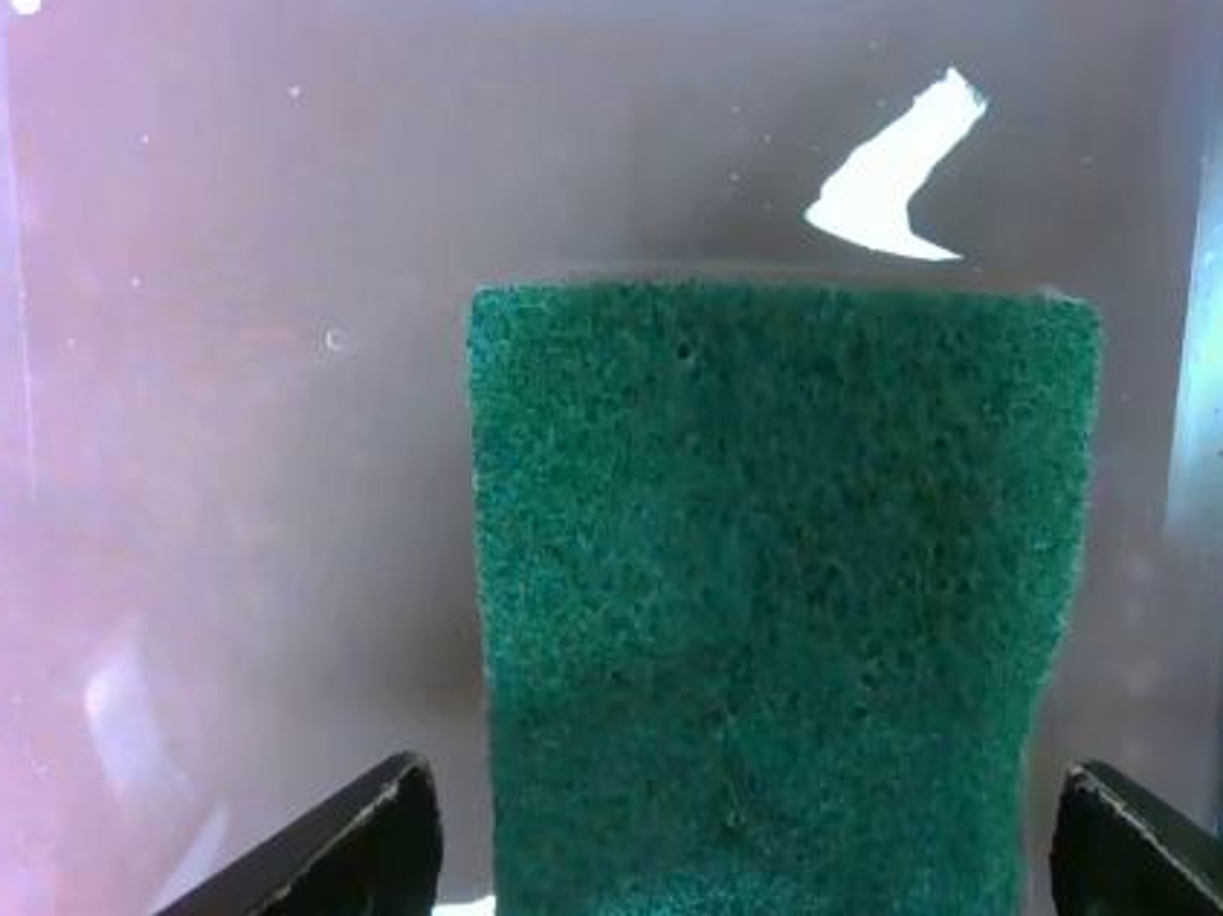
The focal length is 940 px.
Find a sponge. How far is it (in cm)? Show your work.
Position in the image: (781, 456)
Edges: (485, 634), (1059, 634)
Size in the image = 1059 − 485 = 574 px
True size ≈ 5.2 cm
Distance from the camera = focal length × true size / size in the image = 940 × 5.2 / 574 = 8.5 cm
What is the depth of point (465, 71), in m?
0.105
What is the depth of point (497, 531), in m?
0.084
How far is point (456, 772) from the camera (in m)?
0.116
